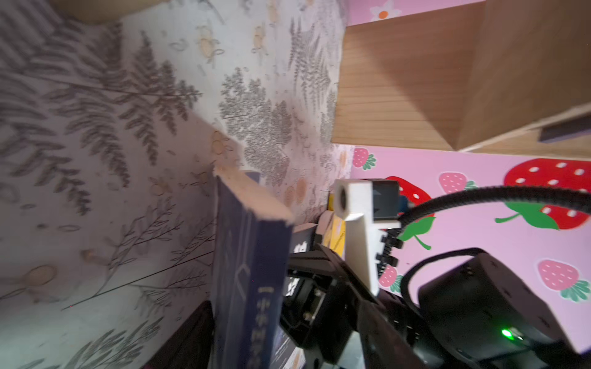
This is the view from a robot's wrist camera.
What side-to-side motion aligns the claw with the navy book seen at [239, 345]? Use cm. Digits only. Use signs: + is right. -1.5
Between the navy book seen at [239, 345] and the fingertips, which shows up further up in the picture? the fingertips
